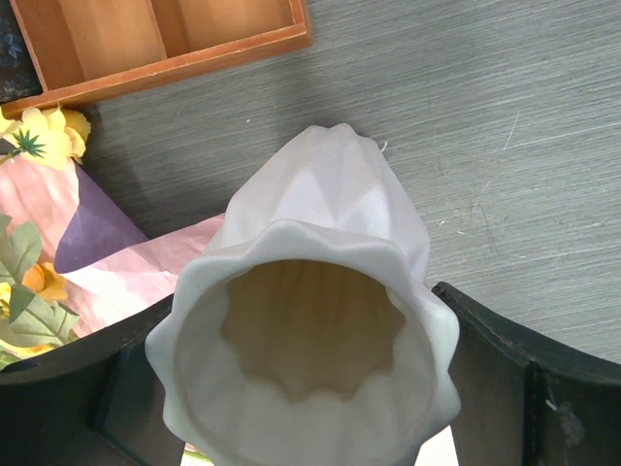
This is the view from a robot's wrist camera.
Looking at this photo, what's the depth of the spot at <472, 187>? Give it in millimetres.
308mm

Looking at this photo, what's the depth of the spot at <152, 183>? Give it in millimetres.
336mm

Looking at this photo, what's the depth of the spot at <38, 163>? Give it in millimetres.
308mm

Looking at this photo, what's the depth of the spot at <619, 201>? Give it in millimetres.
298mm

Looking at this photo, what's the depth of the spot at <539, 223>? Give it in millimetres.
309mm

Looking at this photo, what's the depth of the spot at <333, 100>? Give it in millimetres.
303mm

